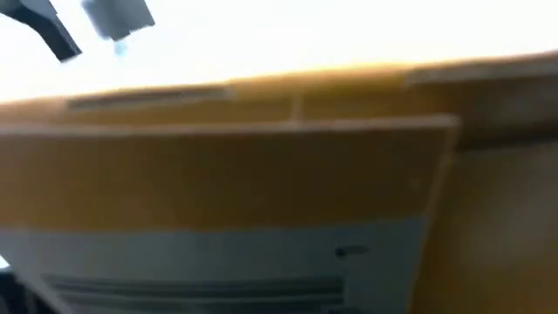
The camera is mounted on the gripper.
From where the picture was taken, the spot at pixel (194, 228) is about 6.0 cm away.
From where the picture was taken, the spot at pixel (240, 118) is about 5.1 cm away.
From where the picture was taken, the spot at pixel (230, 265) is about 6.5 cm away.
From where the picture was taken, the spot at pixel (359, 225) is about 5.9 cm away.
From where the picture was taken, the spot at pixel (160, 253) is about 6.2 cm away.
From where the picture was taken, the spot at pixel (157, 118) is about 5.1 cm away.
